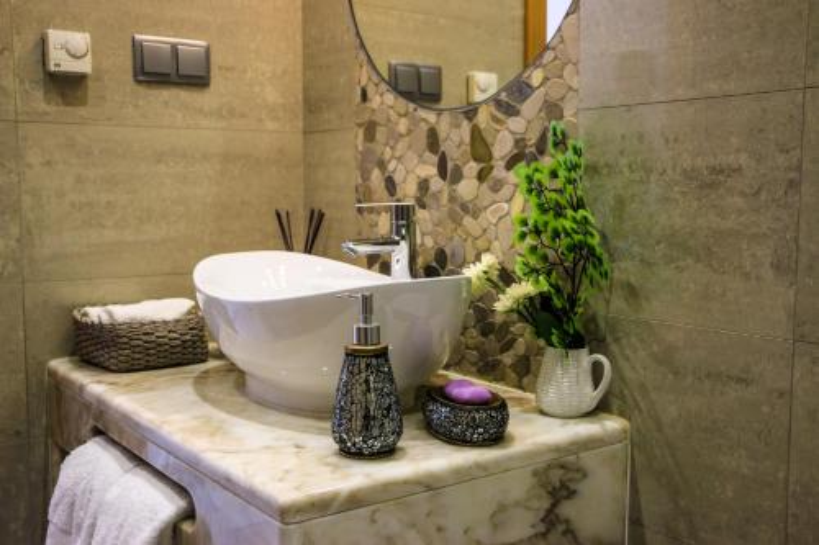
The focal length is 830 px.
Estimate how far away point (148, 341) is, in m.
1.67
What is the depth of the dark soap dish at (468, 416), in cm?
115.9
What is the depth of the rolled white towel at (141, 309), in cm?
173.2
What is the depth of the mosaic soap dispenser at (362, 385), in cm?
110.1
